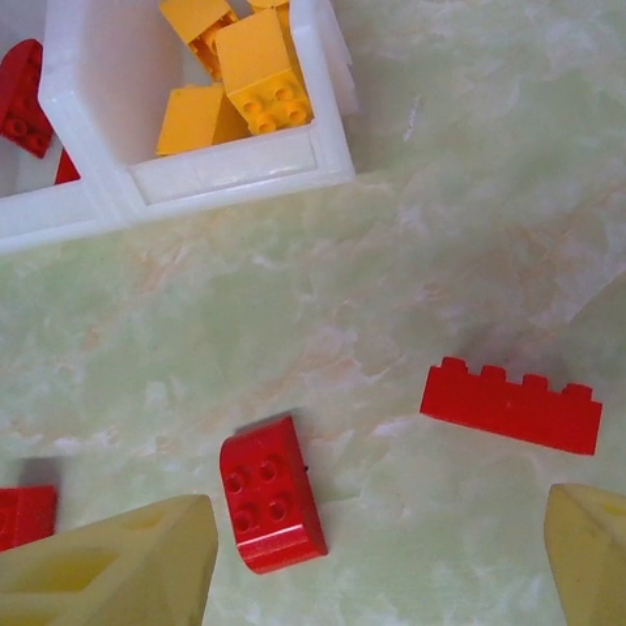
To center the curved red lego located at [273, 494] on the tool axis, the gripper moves 42 millimeters to the left and 86 millimeters down.
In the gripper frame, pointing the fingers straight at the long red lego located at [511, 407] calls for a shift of 51 millimeters to the right and 38 millimeters down.
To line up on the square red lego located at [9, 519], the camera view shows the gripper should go down.
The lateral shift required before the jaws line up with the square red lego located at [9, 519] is 175 millimeters to the left.
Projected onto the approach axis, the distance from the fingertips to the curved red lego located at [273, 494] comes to 93 millimeters.
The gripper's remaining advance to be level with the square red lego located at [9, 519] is 110 millimeters.
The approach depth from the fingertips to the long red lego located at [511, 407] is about 87 millimeters.
